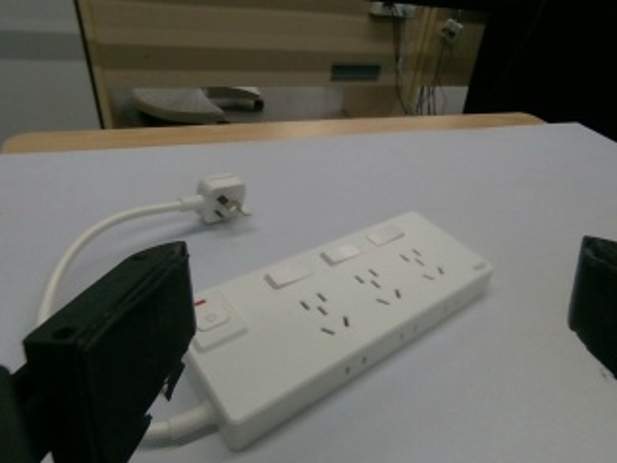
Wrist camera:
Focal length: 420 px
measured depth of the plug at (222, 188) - 0.328 metres
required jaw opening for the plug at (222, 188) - 0.033 metres
